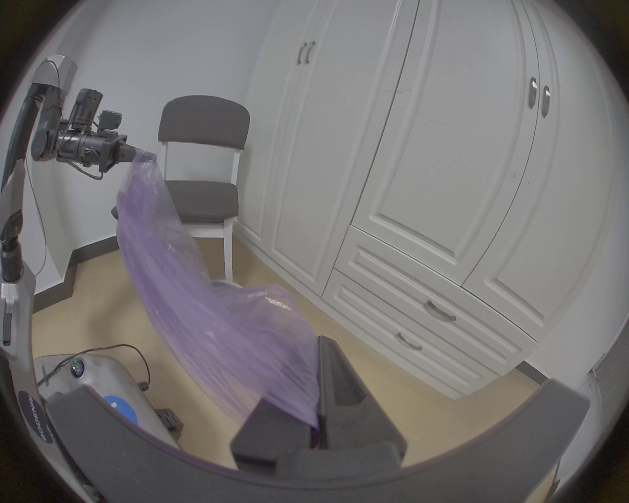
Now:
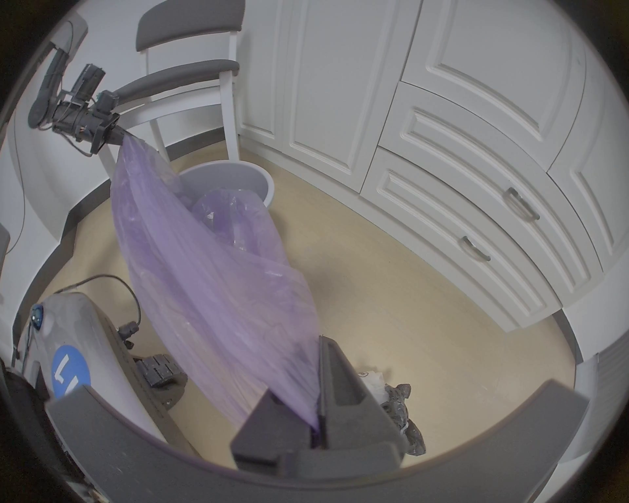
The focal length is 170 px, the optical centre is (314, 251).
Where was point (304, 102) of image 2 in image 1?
[284, 222]
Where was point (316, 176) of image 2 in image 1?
[290, 277]
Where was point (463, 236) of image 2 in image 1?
[398, 333]
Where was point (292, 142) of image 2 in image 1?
[273, 248]
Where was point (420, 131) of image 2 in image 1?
[362, 262]
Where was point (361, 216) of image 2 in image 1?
[323, 312]
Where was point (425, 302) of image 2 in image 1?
[369, 383]
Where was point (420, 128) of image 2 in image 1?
[362, 260]
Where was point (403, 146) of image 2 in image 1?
[350, 271]
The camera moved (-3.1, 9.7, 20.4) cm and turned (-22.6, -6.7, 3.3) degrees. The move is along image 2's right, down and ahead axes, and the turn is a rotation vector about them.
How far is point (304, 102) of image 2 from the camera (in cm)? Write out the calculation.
Match in image 1: (284, 222)
Lens distortion: too large to triangulate
Depth ≈ 46.1 cm
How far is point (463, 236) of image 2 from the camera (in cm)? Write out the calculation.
Match in image 1: (398, 333)
Lens distortion: too large to triangulate
Depth ≈ 38.6 cm
